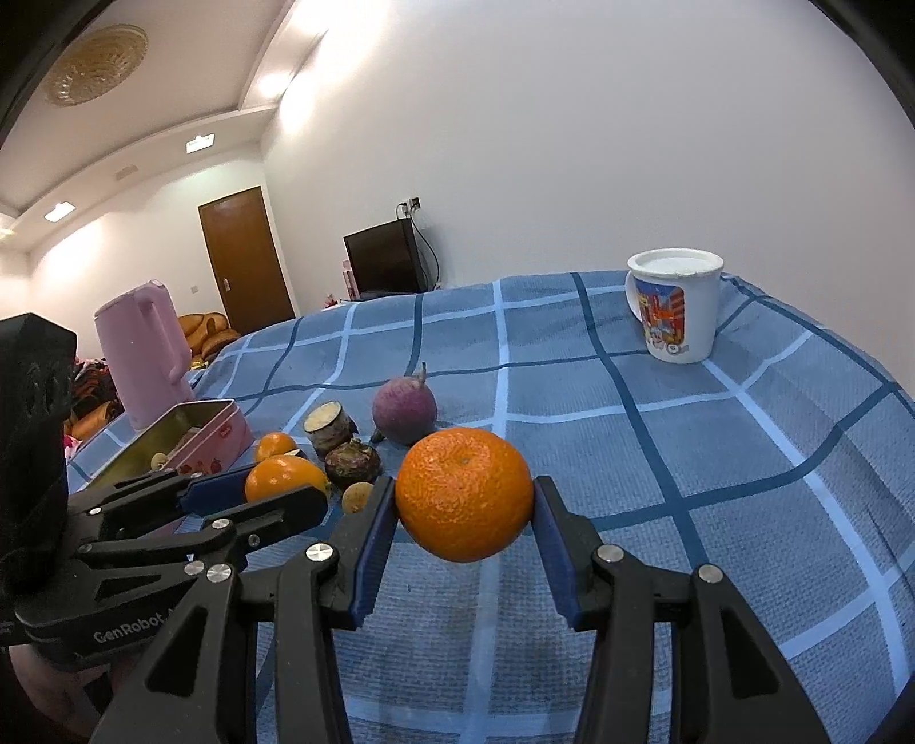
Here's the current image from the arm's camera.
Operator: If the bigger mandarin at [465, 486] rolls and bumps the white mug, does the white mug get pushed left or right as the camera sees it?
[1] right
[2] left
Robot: 1
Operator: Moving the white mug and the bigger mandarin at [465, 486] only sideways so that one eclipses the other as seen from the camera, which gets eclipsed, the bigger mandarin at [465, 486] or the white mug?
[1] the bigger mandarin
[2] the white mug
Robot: 2
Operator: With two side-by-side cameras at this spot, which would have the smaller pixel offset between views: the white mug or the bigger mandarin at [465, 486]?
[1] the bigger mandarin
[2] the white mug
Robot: 2
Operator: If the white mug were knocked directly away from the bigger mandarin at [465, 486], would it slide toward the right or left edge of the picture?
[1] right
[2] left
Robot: 1
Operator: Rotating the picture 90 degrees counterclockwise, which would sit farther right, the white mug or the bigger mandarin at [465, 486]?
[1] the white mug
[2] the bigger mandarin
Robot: 2
